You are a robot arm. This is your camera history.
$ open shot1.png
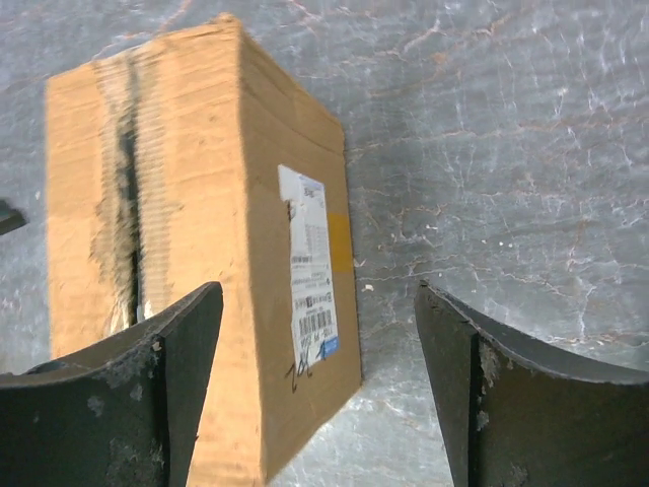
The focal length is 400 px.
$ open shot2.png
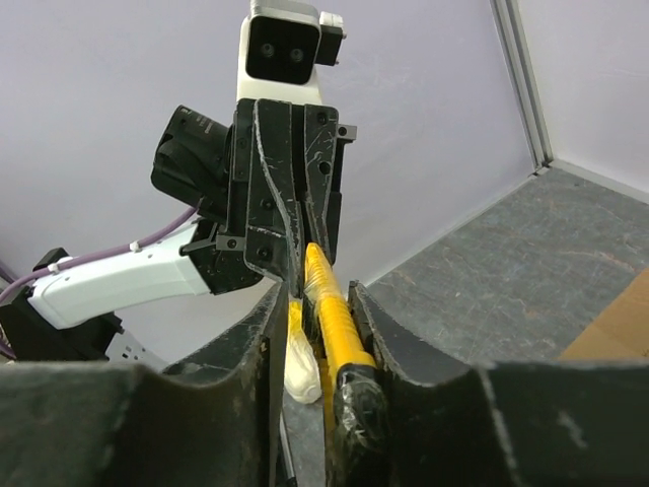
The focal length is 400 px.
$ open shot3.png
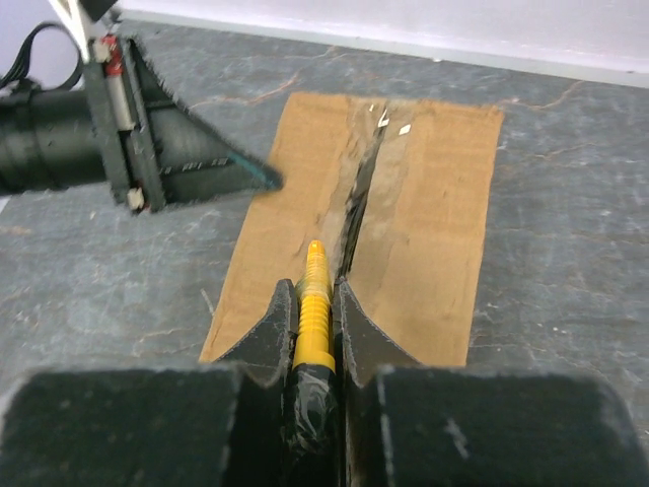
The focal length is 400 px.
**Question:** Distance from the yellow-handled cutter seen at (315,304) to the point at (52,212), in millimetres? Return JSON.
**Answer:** {"answer_mm": 557}

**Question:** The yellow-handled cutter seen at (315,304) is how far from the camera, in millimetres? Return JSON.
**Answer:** {"answer_mm": 118}

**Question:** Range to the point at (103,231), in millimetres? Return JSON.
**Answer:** {"answer_mm": 505}

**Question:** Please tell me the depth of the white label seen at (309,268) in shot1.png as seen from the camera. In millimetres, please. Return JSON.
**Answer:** {"answer_mm": 265}

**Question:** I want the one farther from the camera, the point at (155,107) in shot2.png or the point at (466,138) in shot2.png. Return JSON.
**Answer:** {"answer": "point at (466,138) in shot2.png"}

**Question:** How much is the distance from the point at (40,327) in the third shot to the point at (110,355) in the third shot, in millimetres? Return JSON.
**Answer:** {"answer_mm": 109}

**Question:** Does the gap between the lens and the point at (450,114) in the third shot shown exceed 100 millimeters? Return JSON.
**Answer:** {"answer": true}

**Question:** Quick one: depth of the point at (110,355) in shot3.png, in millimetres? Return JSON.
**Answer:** {"answer_mm": 444}

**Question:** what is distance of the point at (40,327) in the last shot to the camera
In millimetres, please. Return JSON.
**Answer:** {"answer_mm": 475}

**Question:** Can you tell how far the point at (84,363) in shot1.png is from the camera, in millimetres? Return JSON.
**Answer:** {"answer_mm": 78}

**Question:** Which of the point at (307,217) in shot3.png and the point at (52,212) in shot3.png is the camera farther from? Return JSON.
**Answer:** {"answer": "point at (52,212) in shot3.png"}

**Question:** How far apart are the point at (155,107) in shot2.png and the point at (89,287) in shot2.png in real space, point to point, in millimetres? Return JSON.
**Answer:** {"answer_mm": 358}

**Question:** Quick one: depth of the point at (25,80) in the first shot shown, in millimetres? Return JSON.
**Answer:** {"answer_mm": 533}

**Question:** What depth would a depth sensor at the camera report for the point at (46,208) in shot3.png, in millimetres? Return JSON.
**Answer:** {"answer_mm": 538}

